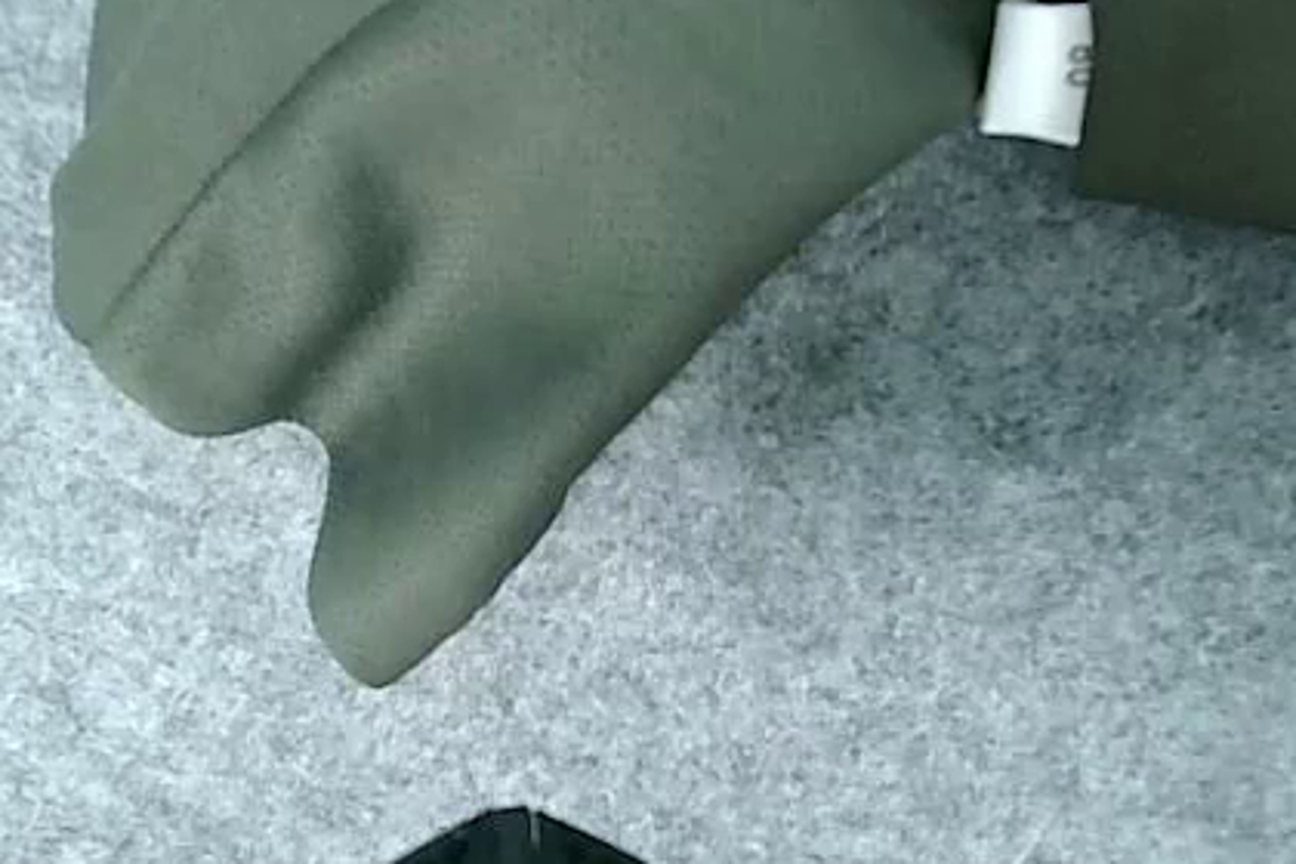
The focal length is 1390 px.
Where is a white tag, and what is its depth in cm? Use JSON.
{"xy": [1041, 69], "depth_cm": 13.6}
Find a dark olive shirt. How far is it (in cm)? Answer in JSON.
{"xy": [560, 242], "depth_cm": 13.1}
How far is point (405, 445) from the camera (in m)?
0.15
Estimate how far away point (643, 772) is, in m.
0.19
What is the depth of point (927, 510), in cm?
17.5
